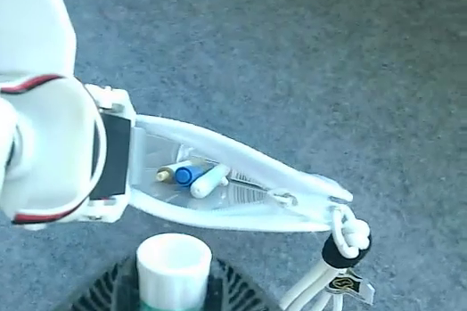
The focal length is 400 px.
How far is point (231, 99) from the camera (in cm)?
42.2
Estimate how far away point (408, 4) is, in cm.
43.9
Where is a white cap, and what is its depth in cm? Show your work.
Pixel: (183, 279)
Edge pixels: (138, 272), (208, 272)
Apparent size = 208 - 138 = 70 px
True size ≈ 2.0 cm
Distance from the camera = focal length · true size / apparent size = 400 · 2.0 / 70 = 11.4 cm
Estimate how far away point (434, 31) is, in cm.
42.0
